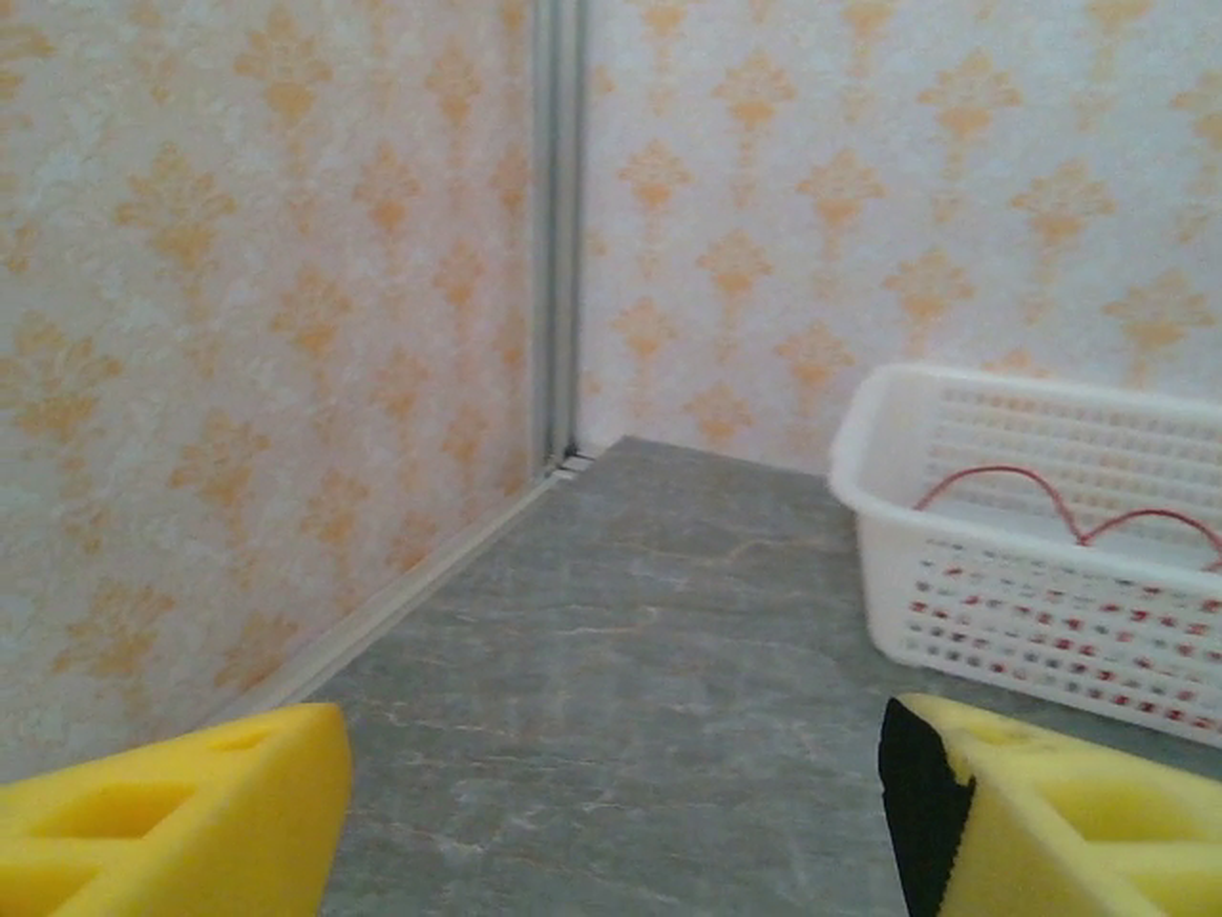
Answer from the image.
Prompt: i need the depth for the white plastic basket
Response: Estimated at 33.6 centimeters.

